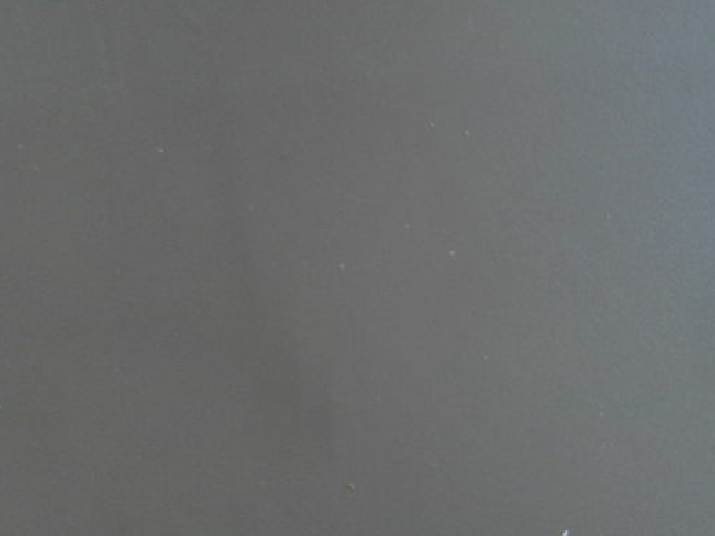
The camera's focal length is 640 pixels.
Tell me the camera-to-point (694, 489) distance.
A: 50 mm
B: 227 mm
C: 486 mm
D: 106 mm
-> B
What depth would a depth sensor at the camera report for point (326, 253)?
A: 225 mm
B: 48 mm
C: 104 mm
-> A
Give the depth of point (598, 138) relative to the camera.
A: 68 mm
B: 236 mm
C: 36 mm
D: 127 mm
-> B
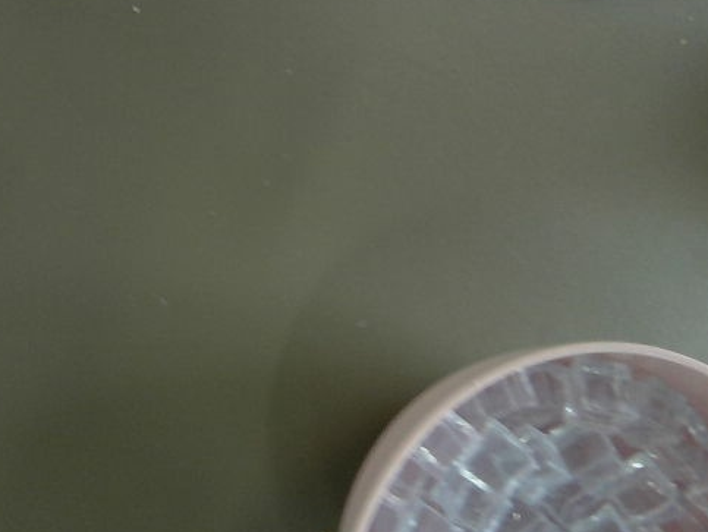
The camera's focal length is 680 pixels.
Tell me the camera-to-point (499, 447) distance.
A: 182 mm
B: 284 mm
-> B
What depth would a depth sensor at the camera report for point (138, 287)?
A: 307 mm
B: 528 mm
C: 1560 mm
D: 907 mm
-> A
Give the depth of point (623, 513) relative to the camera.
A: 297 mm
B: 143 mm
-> A
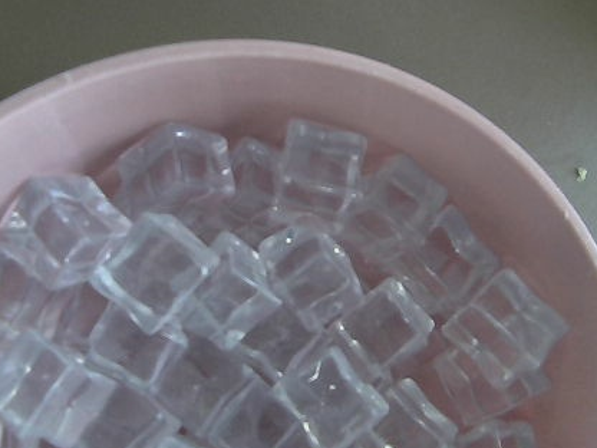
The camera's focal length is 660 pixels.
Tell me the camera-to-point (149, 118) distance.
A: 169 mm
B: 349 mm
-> A
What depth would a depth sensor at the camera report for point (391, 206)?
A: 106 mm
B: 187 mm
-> B
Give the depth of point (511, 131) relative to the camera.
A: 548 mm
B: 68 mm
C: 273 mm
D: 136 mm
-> C
